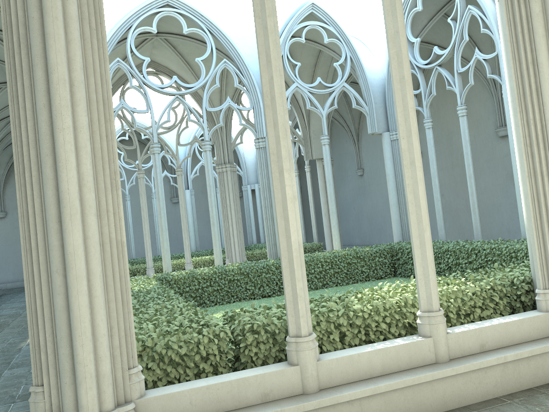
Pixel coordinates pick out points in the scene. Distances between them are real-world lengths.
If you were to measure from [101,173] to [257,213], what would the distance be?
76.2ft

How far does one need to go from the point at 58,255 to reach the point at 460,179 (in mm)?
16822

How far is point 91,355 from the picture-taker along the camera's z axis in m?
3.31

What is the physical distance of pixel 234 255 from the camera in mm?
17175

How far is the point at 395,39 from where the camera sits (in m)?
4.59

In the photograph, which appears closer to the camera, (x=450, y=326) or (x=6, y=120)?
(x=450, y=326)

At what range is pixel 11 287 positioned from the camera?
85.5 feet

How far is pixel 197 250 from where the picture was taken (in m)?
25.4

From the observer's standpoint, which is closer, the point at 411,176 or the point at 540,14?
the point at 411,176

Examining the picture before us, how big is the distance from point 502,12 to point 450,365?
3564 mm

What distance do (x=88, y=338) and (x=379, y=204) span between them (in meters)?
20.9

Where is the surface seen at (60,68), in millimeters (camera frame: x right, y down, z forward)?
(-1452, -931, 3363)

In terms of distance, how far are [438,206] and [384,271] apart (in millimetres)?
2178

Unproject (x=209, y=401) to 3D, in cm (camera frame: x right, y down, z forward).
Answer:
(-49, 147, 374)

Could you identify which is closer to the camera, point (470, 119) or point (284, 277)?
point (284, 277)

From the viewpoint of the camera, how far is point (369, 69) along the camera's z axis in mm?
14771

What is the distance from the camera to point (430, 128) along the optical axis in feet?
42.2

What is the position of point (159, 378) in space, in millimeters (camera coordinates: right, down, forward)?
(-938, 1406, 4065)

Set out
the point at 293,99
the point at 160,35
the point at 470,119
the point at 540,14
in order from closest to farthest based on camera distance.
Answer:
the point at 540,14 < the point at 160,35 < the point at 470,119 < the point at 293,99

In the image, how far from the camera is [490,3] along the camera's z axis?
10596 millimetres

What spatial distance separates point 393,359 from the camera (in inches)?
169

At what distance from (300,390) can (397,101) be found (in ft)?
8.78

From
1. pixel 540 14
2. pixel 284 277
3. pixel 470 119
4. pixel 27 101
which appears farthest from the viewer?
pixel 470 119
